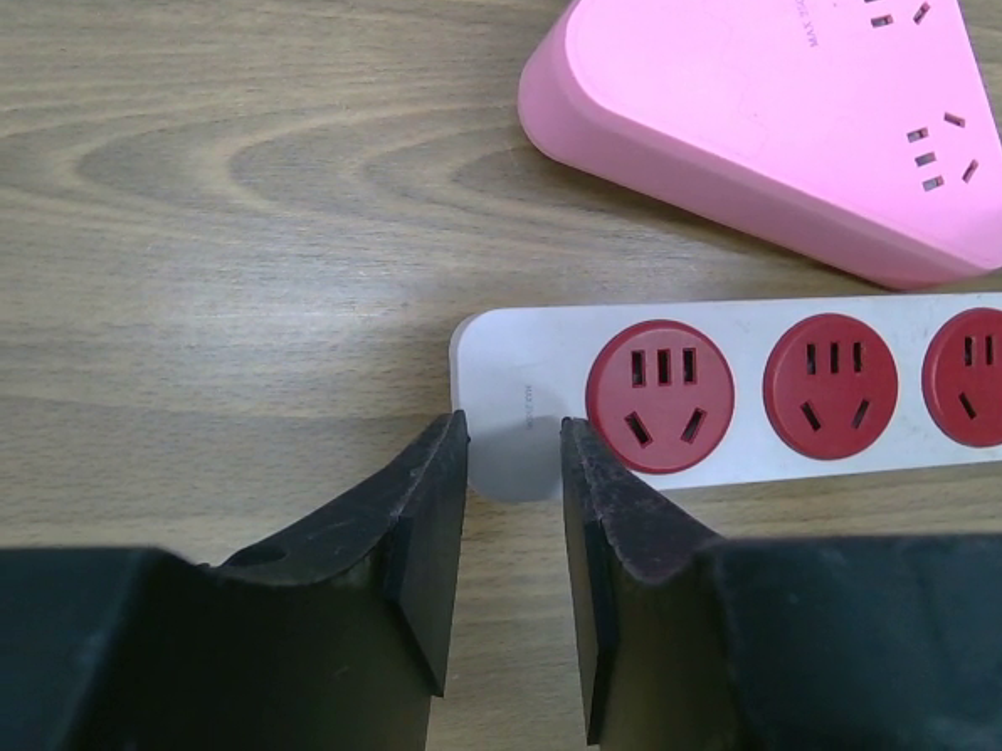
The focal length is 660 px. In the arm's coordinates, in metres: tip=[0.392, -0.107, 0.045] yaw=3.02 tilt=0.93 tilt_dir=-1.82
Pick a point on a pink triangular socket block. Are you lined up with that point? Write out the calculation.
Pink triangular socket block: at (791, 96)
Spot straight below the gripper: (515, 428)
Offset right in the picture ~ 0.061 m
Offset up in the picture ~ 0.076 m
Picture right, in the arm's axes = (cos(yaw), sin(yaw)) = (cos(3.02), sin(3.02)) = (-0.993, 0.121)
Picture up, in the arm's axes = (-sin(yaw), cos(yaw)) = (-0.121, -0.993)
Move = offset right * picture right + offset up * picture up = 0.061 * (-0.993, 0.121) + 0.076 * (-0.121, -0.993) = (-0.070, -0.068) m
Target = tip + move = (0.392, -0.107) + (-0.070, -0.068) = (0.322, -0.175) m
Distance to move = sqrt((-0.070)**2 + (-0.068)**2) = 0.098 m
Lined up (within 0.02 m)? 0.098 >= 0.02, so no
